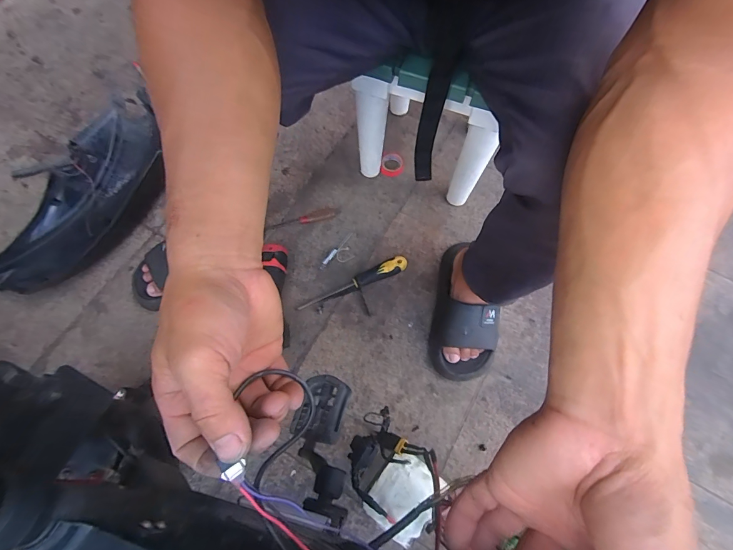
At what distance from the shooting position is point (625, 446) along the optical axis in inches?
6.46

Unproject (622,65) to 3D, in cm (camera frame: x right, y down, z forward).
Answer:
(15.8, -13.0, 22.4)

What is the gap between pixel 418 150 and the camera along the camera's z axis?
617 mm

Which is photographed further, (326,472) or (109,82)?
(109,82)

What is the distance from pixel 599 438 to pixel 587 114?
7.61 inches

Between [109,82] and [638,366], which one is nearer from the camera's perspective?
[638,366]

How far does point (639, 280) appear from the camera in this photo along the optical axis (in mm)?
180

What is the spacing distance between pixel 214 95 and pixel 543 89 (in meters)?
0.274

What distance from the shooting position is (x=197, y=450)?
21.1 centimetres

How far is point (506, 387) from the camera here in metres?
0.660

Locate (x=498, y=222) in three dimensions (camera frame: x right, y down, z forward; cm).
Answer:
(16.0, -6.4, 43.9)

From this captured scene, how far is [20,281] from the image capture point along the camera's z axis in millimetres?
674

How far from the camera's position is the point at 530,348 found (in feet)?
2.222

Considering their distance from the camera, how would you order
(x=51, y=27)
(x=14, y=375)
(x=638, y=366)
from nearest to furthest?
(x=638, y=366), (x=14, y=375), (x=51, y=27)

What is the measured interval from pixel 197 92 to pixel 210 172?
5.1 cm

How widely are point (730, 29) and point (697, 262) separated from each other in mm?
114

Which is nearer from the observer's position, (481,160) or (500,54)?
(500,54)

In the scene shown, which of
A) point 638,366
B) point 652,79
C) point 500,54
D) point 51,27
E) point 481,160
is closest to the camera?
point 638,366

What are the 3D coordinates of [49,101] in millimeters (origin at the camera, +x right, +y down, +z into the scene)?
(-744, -407, 849)

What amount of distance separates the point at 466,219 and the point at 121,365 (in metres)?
0.708

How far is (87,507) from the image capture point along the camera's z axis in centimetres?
22.2

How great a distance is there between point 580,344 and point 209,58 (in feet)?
0.904

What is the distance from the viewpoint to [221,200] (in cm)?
22.5
